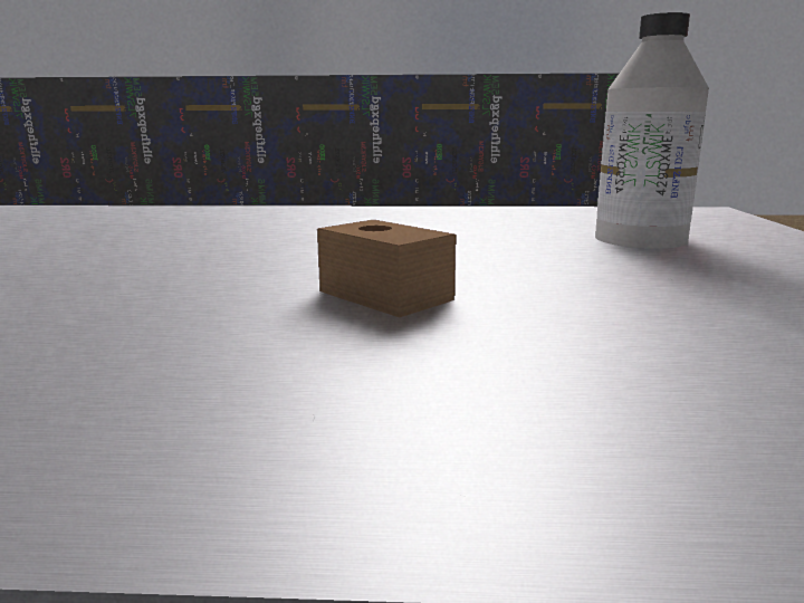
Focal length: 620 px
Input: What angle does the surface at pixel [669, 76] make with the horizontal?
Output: 57°
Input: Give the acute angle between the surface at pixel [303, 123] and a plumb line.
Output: 0°
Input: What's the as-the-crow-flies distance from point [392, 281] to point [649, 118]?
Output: 22.9 centimetres
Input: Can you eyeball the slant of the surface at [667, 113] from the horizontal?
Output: 89°
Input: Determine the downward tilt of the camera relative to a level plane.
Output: 17°
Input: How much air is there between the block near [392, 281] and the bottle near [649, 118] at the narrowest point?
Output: 17.8 centimetres
